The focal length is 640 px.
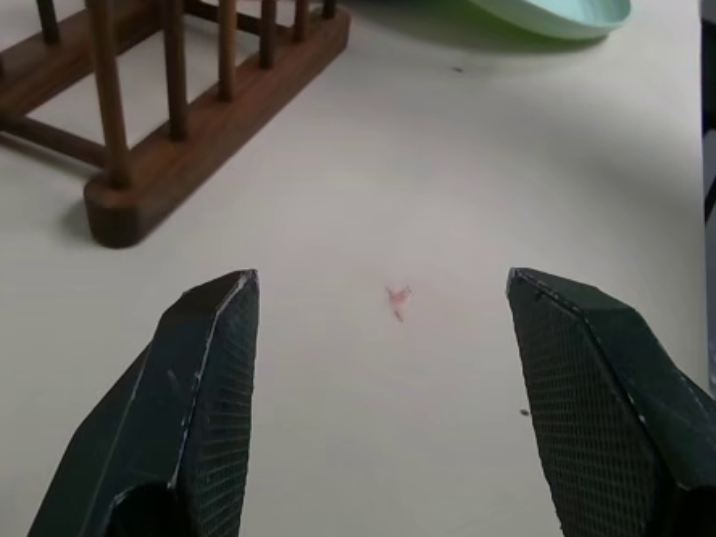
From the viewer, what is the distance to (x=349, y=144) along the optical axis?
30.3 cm

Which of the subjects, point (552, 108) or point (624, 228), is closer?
point (624, 228)

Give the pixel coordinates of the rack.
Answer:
(134,73)

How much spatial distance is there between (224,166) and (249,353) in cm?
19.4

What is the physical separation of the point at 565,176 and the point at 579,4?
241 mm

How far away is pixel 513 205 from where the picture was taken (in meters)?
0.286

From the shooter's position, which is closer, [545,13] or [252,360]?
[252,360]

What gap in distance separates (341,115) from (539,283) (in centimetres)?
24.3

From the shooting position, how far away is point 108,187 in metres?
0.226

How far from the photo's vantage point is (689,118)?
1.240ft

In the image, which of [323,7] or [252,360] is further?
[323,7]

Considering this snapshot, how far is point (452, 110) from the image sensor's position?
0.339m

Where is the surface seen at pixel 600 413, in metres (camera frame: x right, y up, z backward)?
(0.027, -0.016, -0.074)

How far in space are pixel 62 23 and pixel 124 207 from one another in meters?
0.155

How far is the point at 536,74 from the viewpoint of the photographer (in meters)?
0.386

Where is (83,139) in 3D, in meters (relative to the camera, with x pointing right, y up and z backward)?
(-0.112, 0.053, -0.251)

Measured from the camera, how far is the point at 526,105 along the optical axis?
1.166 ft

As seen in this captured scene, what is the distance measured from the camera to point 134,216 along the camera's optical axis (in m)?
0.226
